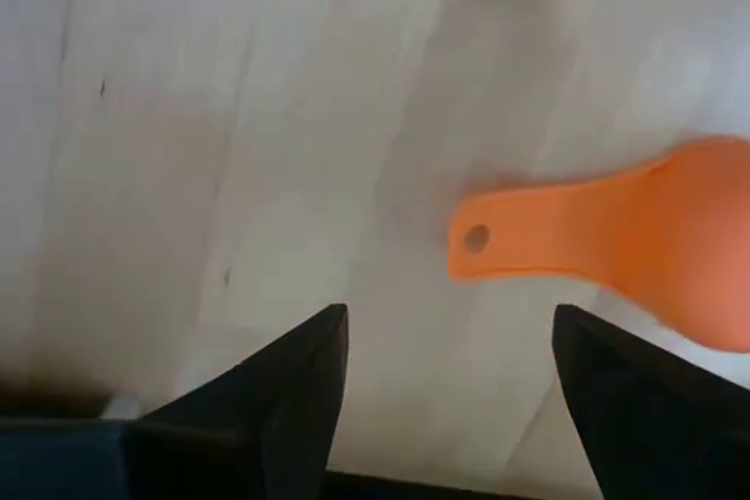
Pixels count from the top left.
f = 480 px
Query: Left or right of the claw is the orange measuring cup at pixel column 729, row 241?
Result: right
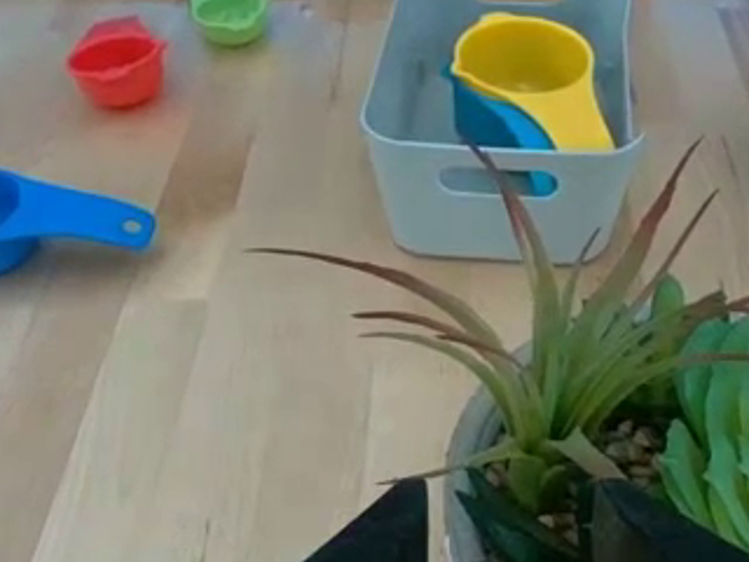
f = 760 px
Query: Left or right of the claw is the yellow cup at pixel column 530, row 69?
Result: right
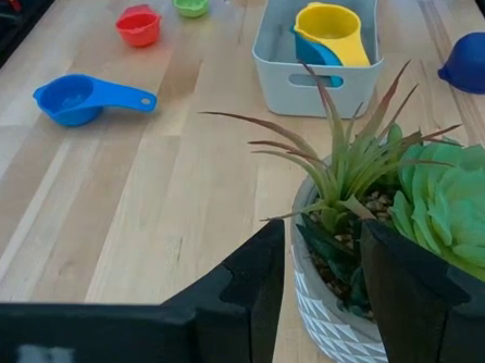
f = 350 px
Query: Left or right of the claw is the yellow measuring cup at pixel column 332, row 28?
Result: right
